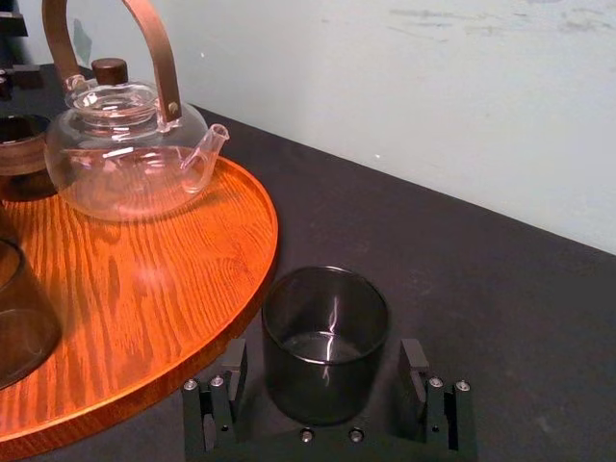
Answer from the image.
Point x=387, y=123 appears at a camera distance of 418 millimeters.
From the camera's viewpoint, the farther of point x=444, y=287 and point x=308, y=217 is point x=308, y=217.
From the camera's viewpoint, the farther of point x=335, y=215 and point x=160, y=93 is point x=335, y=215.
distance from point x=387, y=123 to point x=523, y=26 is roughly 150 millimeters
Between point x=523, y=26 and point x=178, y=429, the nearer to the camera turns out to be point x=178, y=429.
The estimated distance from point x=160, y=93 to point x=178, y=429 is 234 millimeters.
